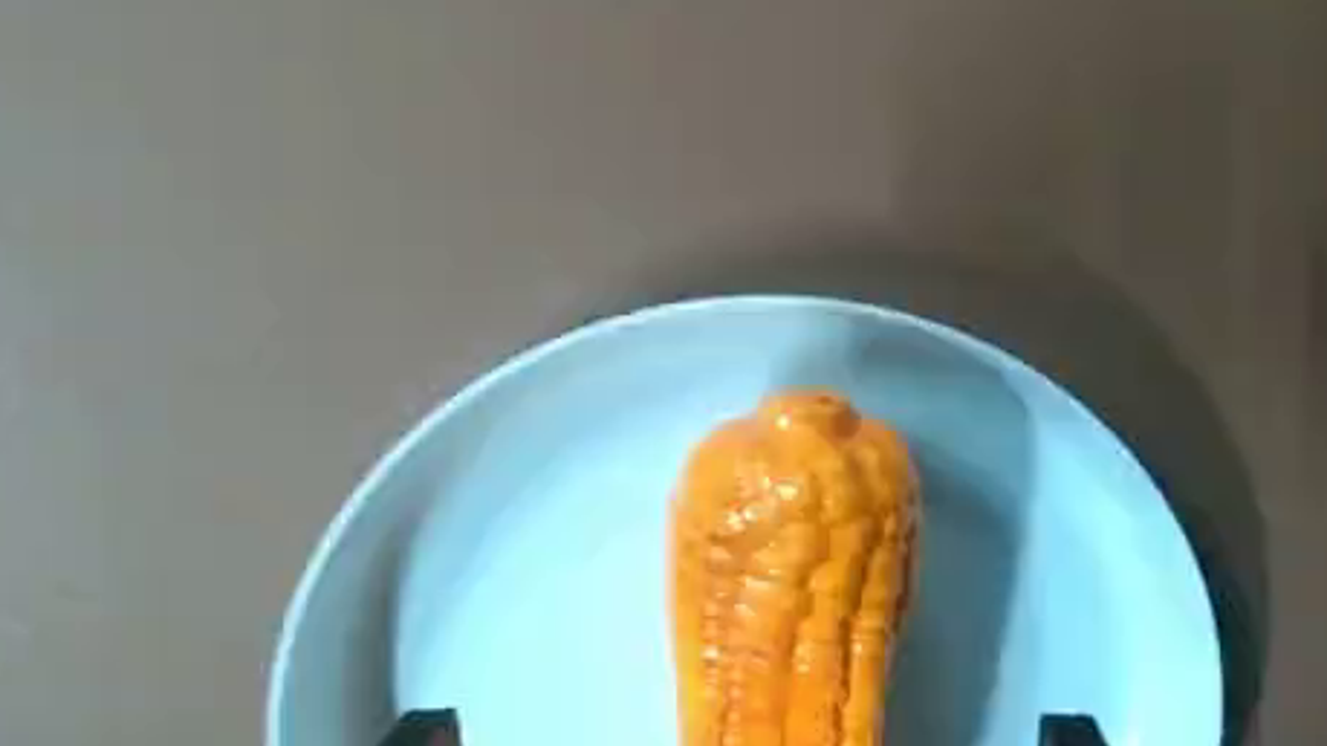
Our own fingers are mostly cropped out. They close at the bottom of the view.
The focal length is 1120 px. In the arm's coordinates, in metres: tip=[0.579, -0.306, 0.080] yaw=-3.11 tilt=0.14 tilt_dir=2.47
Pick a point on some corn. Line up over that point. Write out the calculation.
Corn: at (796, 626)
Going straight down, the gripper lands at: (746, 622)
Offset right in the picture ≈ 0.008 m
Offset up in the picture ≈ 0.000 m
Picture right, in the arm's axes = (cos(yaw), sin(yaw)) = (cos(-3.11), sin(-3.11)) = (-1.000, -0.032)
Picture up, in the arm's axes = (-sin(yaw), cos(yaw)) = (0.032, -1.000)
Move = offset right × picture right + offset up × picture up = 0.008 × (-1.000, -0.032) + 0.000 × (0.032, -1.000) = (-0.008, 0.000) m
Goal = tip + move = (0.579, -0.306) + (-0.008, 0.000) = (0.571, -0.306) m
Distance to move = √((-0.008)² + 0.000²) = 0.008 m
Lined up before the move (within 0.02 m)? 0.008 < 0.02, so yes
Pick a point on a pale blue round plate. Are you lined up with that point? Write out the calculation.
Pale blue round plate: at (1079, 571)
Going straight down, the gripper lands at: (746, 622)
Offset right in the picture ≈ 0.069 m
Offset up in the picture ≈ -0.007 m, after correcting for the viewing angle (in raw pixels, the point is above the landing spot)
Picture right, in the arm's axes = (cos(yaw), sin(yaw)) = (cos(-3.11), sin(-3.11)) = (-1.000, -0.032)
Picture up, in the arm's axes = (-sin(yaw), cos(yaw)) = (0.032, -1.000)
Move = offset right × picture right + offset up × picture up = 0.069 × (-1.000, -0.032) + (-0.007) × (0.032, -1.000) = (-0.069, 0.005) m
Goal = tip + move = (0.579, -0.306) + (-0.069, 0.005) = (0.510, -0.301) m
Distance to move = √((-0.069)² + 0.005²) = 0.069 m
Lined up (within 0.02 m)? 0.069 ≥ 0.02, so no
